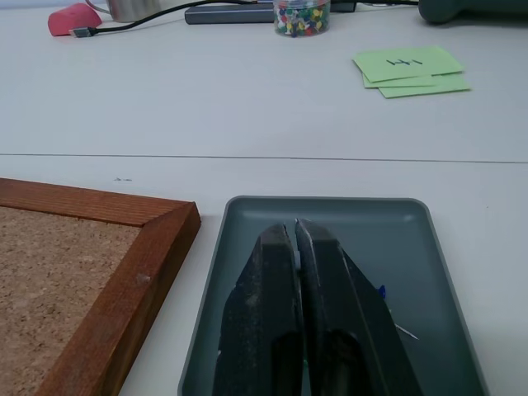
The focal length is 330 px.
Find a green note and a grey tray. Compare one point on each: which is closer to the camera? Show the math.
Green note: at (424, 61), depth ≈ 28.6 cm
Grey tray: at (417, 275), depth ≈ 13.3 cm
Compare the depths: 13.3 < 28.6
Closer to the camera: grey tray
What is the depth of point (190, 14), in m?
0.412
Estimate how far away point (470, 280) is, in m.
0.134
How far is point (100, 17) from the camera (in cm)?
46.9
